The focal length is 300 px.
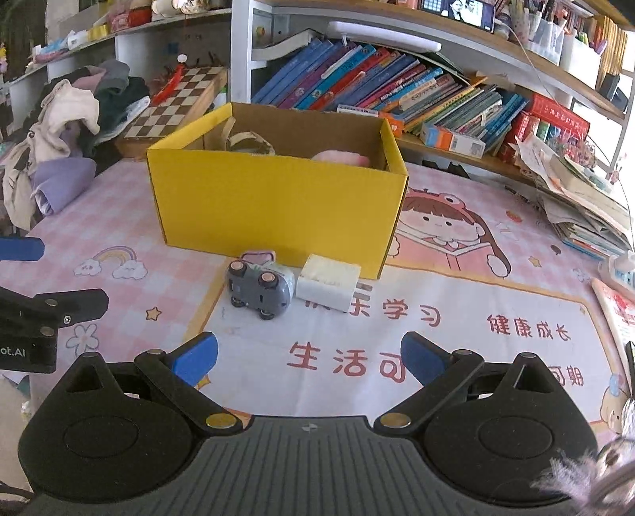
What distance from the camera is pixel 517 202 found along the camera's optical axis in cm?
50.8

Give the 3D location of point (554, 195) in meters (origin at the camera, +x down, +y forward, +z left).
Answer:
(-0.124, 0.381, -0.438)

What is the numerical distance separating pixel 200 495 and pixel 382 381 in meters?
0.21

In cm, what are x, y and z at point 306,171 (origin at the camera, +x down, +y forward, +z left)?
(-7.4, 22.8, 0.2)

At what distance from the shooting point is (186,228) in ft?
0.95

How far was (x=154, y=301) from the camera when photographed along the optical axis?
25.4cm

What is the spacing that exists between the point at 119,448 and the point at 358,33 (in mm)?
594

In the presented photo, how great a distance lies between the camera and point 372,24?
0.55 metres

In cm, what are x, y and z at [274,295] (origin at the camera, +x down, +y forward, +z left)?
(2.4, 23.7, 2.7)

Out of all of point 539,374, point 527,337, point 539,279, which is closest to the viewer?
point 539,374

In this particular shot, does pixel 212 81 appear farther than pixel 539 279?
Yes

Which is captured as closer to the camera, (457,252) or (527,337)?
(527,337)

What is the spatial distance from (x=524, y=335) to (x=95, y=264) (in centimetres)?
49.2

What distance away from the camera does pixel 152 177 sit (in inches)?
9.99

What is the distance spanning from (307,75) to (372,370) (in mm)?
620

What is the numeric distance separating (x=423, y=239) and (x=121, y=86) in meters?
0.69

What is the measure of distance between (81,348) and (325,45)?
26.98 inches

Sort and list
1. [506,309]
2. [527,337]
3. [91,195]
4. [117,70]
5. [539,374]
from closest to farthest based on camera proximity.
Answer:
[539,374] < [527,337] < [506,309] < [91,195] < [117,70]

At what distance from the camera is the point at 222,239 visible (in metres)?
0.29

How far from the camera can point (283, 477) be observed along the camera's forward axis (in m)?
0.04

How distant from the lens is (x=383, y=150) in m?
0.35

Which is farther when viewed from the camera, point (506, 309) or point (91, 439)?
point (506, 309)

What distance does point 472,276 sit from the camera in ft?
1.05
